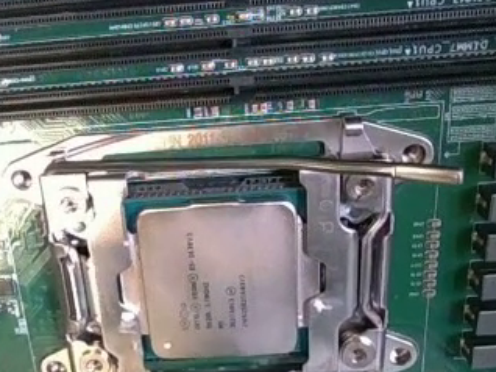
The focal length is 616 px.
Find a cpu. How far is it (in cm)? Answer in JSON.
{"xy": [220, 282], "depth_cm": 15.3}
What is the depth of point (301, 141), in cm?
14.6
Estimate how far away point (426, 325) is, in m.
0.164
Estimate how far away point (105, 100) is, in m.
0.142
